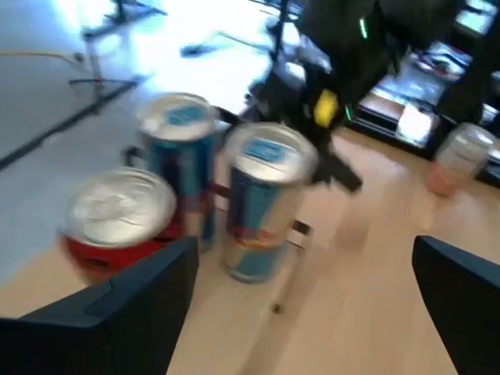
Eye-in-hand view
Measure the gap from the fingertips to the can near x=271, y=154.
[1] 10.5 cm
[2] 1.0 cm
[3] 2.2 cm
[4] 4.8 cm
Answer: 1
